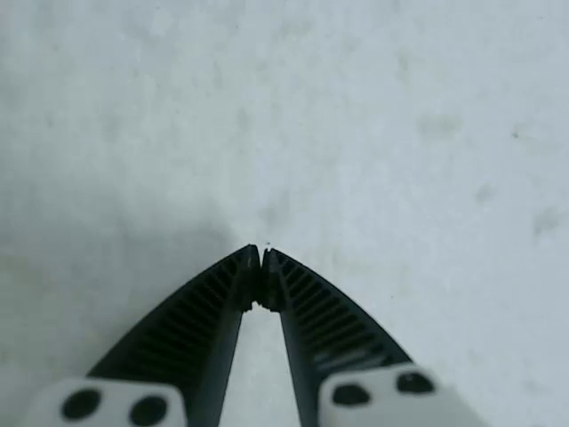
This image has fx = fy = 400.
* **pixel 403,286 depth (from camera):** 19 centimeters.
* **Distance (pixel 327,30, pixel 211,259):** 11 centimeters.
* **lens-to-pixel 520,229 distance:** 21 centimeters.
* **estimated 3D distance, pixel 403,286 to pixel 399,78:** 10 centimeters.
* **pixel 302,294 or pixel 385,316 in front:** Pixel 302,294.
